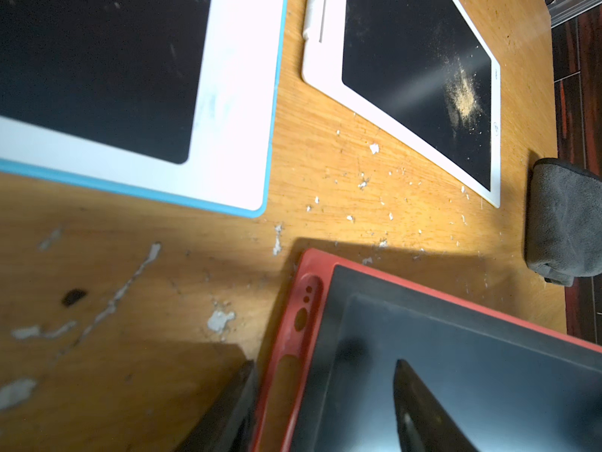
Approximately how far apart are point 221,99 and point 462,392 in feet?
0.55

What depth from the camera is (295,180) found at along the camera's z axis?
0.374 ft

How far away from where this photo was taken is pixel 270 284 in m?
0.10

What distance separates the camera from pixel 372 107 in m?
0.14

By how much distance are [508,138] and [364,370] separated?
329mm

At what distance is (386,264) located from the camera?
147mm

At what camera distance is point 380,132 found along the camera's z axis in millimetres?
151

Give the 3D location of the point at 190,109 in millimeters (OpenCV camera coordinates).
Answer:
(-37, -37, 88)

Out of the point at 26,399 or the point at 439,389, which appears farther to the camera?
the point at 439,389

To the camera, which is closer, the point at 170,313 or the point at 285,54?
the point at 170,313

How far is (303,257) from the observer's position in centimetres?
11.0

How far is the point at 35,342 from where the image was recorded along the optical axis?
0.225 ft

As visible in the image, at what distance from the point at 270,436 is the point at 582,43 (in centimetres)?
82.3

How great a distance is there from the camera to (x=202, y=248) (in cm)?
9.1

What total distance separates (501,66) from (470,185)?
0.18m

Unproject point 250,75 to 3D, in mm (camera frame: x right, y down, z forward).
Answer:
(-19, -55, 101)

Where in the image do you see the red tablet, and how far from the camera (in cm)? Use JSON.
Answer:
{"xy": [476, 372], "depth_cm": 12.4}

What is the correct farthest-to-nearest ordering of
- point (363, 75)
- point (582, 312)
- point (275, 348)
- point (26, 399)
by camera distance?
point (582, 312)
point (363, 75)
point (275, 348)
point (26, 399)
